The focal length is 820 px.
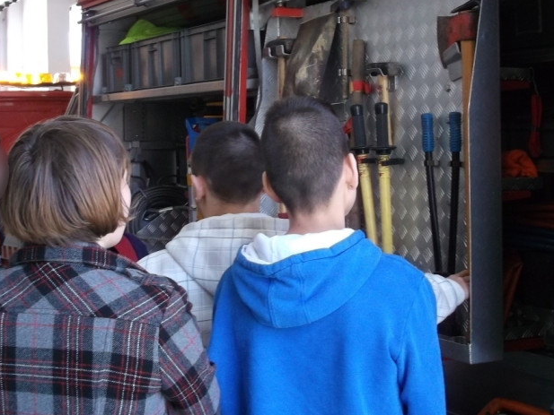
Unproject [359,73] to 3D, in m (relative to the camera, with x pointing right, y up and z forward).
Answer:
(0.31, 0.51, 3.11)

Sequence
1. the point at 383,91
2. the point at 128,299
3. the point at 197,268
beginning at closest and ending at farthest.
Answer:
1. the point at 128,299
2. the point at 197,268
3. the point at 383,91

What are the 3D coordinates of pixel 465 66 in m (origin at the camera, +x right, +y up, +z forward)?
(0.59, 0.44, 2.56)

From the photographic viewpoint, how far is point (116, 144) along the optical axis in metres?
1.52

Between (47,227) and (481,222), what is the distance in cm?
150

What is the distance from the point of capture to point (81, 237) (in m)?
1.44

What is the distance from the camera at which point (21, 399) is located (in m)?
1.41

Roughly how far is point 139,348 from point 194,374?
0.13 m

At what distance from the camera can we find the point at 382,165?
9.51 ft

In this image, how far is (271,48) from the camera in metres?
3.55

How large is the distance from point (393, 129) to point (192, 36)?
1714mm

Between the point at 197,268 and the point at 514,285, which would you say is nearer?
the point at 197,268

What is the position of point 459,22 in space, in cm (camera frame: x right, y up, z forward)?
(57, 58, 255)

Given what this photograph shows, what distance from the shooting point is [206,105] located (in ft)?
16.8

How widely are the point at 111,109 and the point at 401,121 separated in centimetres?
272

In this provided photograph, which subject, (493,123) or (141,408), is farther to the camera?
(493,123)

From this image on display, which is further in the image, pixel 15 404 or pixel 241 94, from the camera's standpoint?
pixel 241 94

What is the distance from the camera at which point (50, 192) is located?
141 cm

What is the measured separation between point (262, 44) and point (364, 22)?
0.67 m

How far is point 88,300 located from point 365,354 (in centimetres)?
54

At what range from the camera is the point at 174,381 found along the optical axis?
143 centimetres

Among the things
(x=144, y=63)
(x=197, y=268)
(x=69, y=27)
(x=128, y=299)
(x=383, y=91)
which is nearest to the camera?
(x=128, y=299)

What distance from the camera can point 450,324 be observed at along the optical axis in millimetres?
2716
